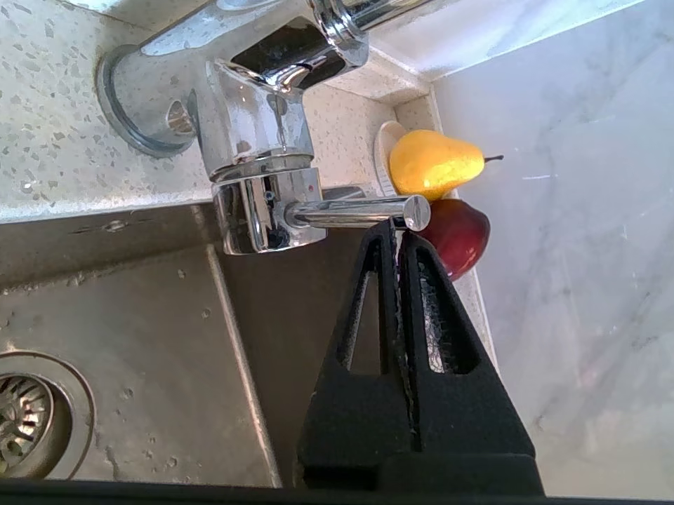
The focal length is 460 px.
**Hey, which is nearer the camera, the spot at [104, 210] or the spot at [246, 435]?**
the spot at [104, 210]

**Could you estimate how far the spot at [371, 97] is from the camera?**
48.6 cm

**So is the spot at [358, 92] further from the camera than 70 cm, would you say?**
no

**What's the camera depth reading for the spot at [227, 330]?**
51.3 cm

